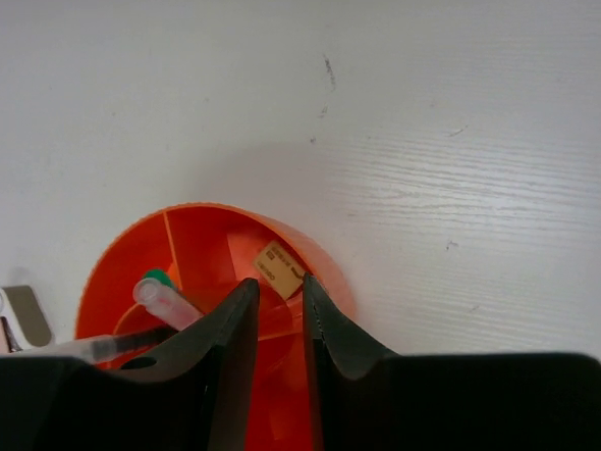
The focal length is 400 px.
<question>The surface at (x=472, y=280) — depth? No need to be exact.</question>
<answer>0.25 m.</answer>
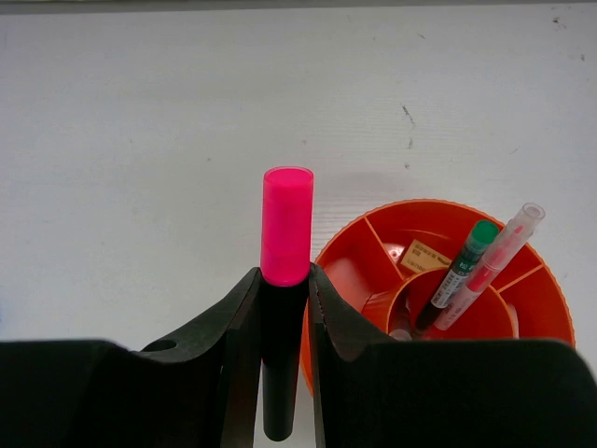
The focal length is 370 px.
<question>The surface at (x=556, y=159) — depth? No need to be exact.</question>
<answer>0.32 m.</answer>
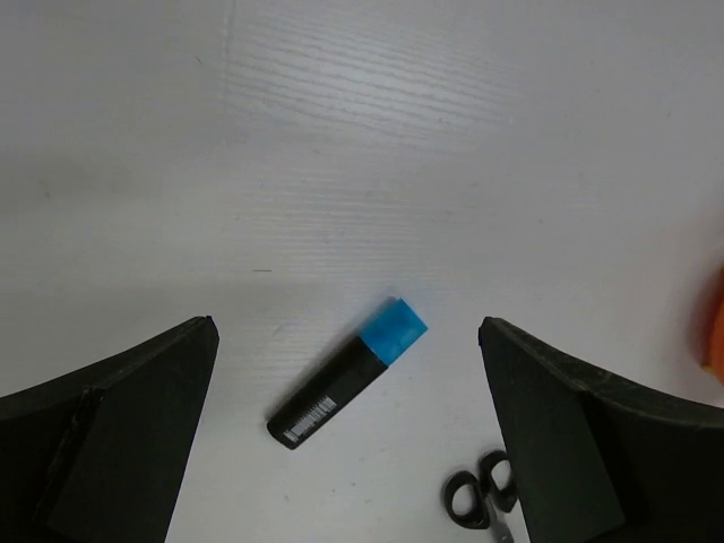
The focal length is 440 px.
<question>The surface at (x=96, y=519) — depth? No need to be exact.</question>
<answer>0.08 m.</answer>
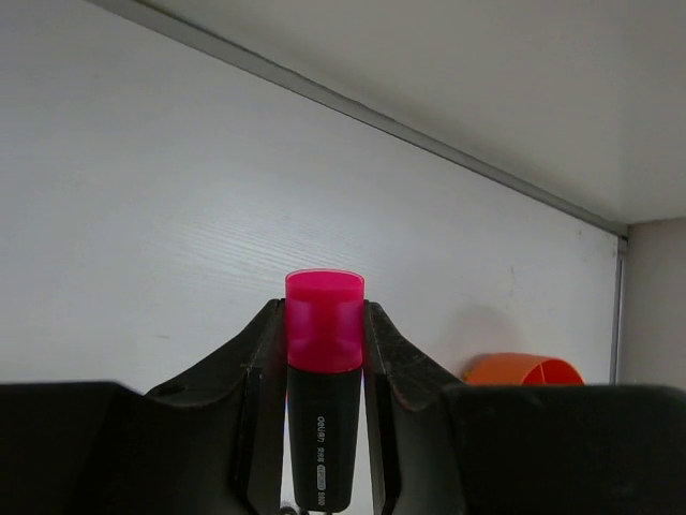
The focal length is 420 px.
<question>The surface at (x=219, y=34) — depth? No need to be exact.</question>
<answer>0.41 m.</answer>
